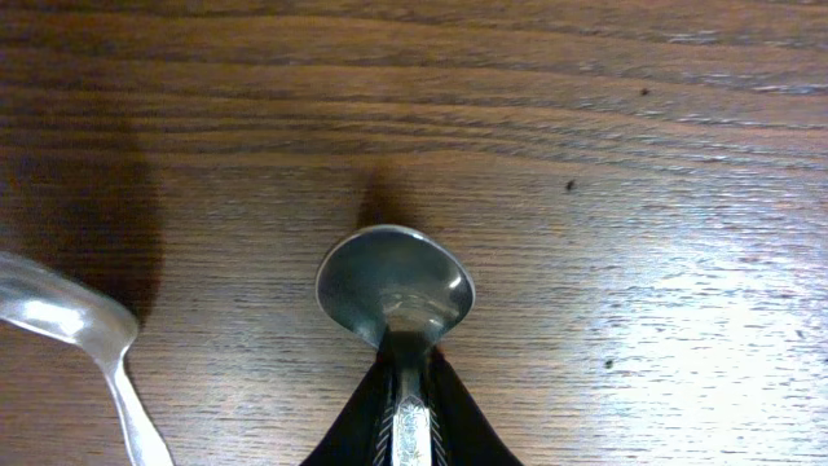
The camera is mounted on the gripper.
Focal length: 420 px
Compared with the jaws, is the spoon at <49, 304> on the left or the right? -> Left
